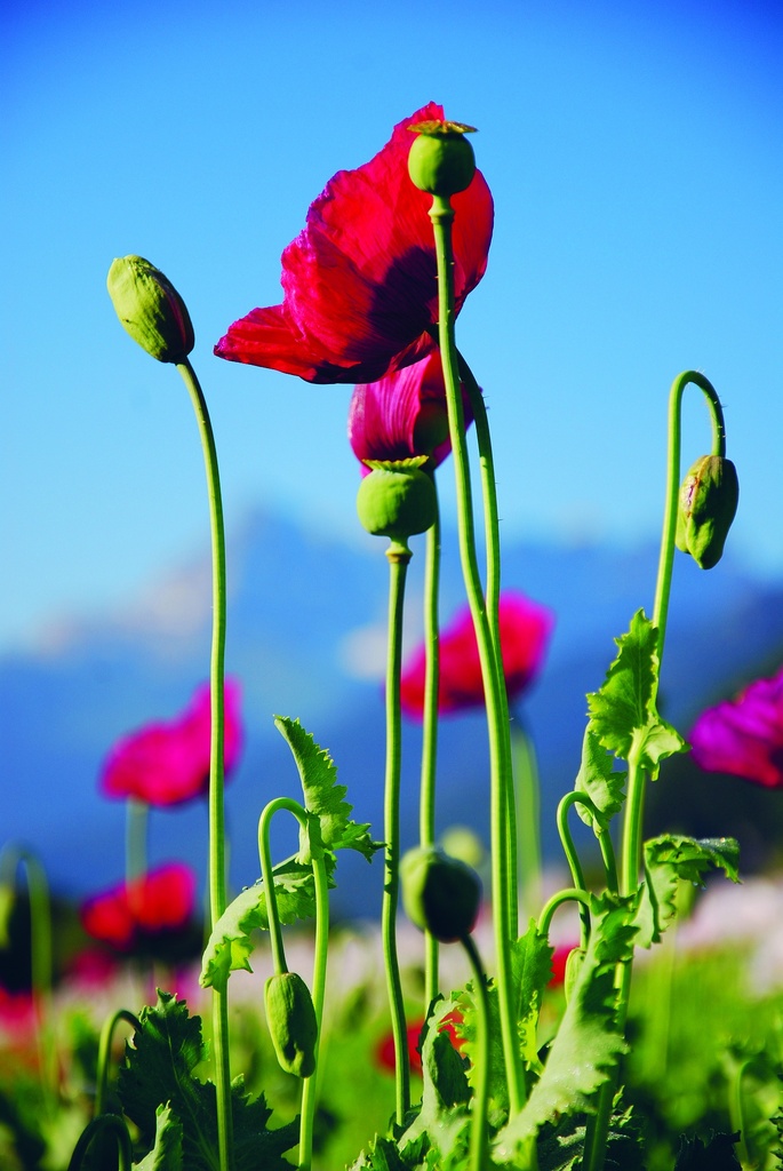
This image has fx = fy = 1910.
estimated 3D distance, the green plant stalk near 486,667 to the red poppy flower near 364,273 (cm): 12
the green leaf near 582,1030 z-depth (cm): 44
